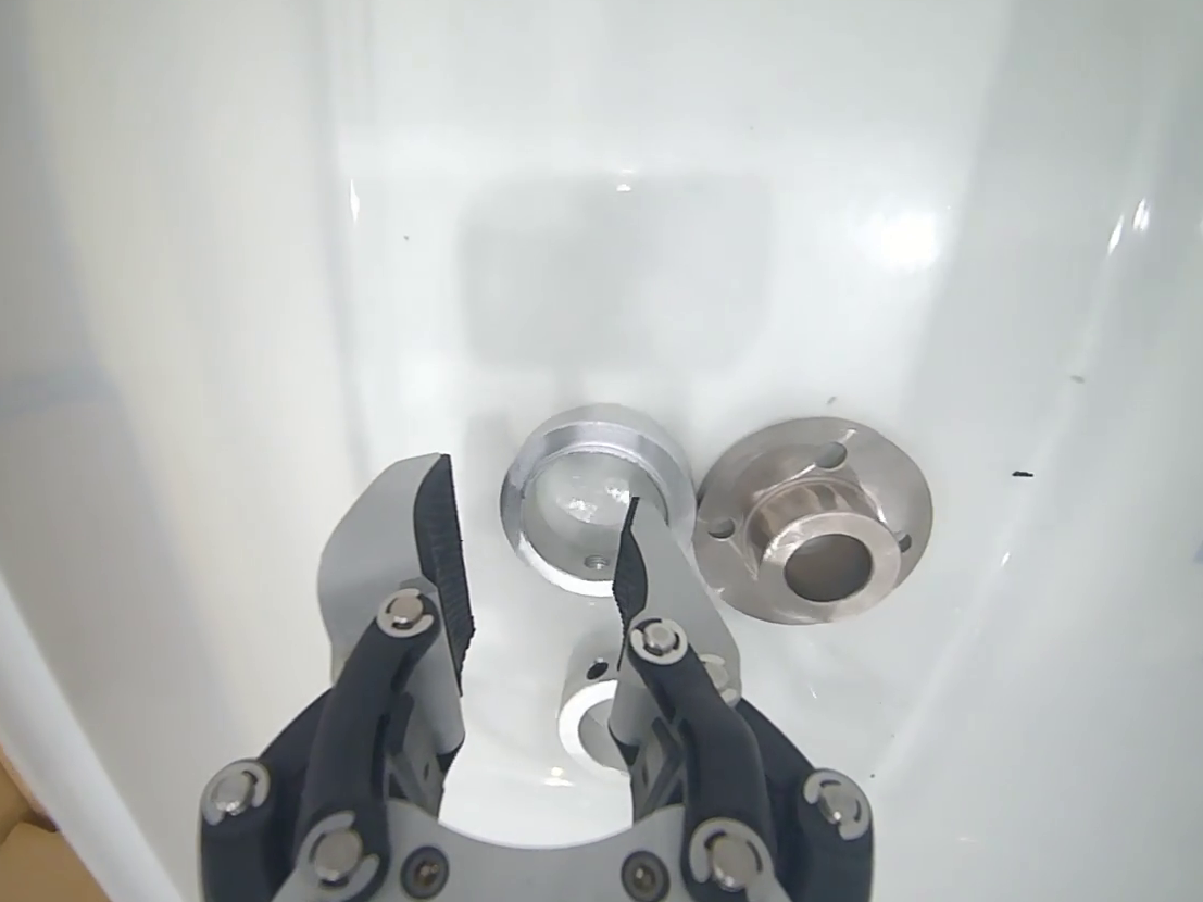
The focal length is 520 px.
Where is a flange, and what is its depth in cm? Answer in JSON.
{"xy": [814, 518], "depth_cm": 11.3}
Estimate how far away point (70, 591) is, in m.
0.148
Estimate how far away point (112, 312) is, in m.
0.148
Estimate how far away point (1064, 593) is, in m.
0.131
